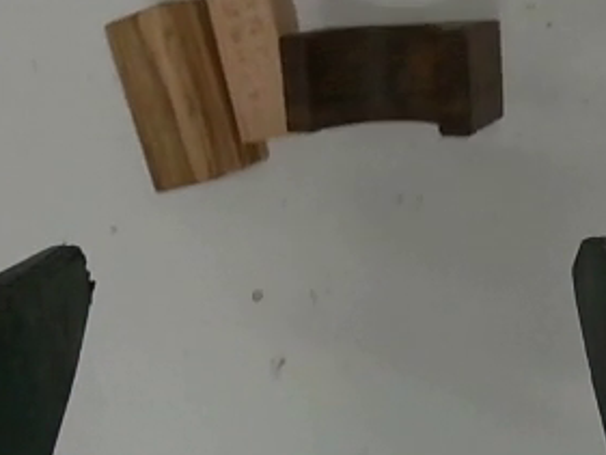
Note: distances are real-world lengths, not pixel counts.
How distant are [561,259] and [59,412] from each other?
6.48 inches

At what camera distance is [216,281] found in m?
0.330

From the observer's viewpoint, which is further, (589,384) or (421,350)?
(421,350)

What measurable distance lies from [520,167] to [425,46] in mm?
47

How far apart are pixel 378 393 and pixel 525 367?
5.7 cm

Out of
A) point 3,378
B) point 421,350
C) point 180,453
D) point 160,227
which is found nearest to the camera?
point 3,378

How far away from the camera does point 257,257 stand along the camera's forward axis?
31.6cm

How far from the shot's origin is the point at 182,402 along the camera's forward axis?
0.359 metres

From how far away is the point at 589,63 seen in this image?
233 mm

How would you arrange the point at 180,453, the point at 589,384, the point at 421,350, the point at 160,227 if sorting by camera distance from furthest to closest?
the point at 180,453, the point at 160,227, the point at 421,350, the point at 589,384

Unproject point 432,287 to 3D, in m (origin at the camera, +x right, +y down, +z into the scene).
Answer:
(0.043, 0.020, 0.282)

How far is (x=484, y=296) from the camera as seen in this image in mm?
272

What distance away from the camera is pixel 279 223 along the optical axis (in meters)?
0.307

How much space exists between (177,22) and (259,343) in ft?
0.409

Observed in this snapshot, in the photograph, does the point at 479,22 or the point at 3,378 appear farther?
the point at 479,22

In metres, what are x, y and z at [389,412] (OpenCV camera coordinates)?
(0.031, 0.065, 0.306)

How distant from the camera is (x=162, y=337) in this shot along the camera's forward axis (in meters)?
0.354

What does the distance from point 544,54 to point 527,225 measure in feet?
0.172

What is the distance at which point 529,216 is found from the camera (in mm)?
256

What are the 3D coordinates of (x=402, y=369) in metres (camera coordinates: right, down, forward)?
(0.035, 0.049, 0.298)

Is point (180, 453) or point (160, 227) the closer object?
point (160, 227)

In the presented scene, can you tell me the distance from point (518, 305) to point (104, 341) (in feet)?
0.611

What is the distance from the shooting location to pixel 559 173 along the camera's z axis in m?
0.247
